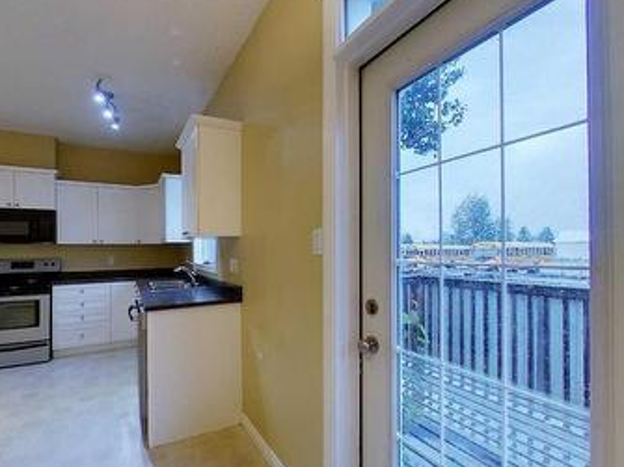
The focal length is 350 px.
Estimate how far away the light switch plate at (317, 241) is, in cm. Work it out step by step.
Edge pixels: (317, 227), (317, 256)
Real size ≈ 12.1 cm
Size in the image = 256 − 227 = 29 px
Distance from the camera = focal length × real size ÷ size in the image = 350 × 12.1 ÷ 29 = 146.0 cm
